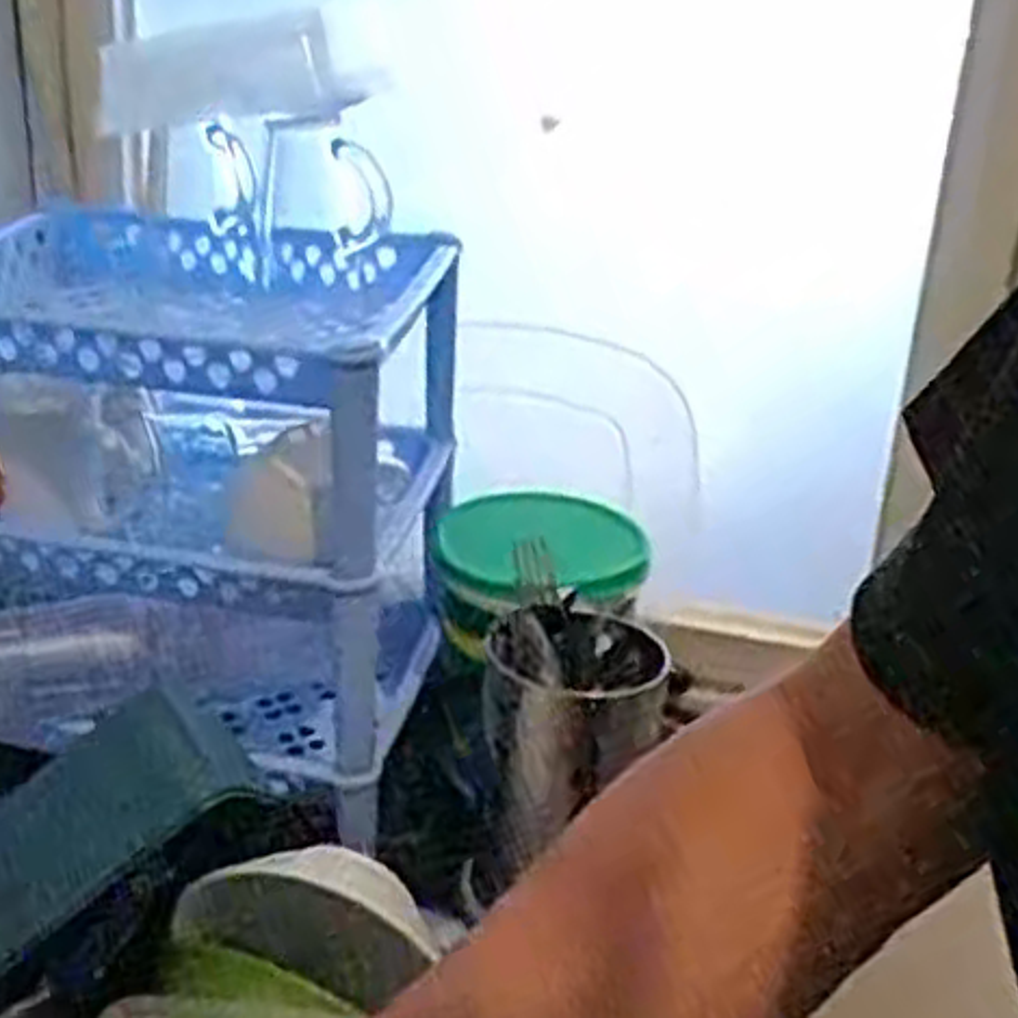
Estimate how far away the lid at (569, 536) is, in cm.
81.3
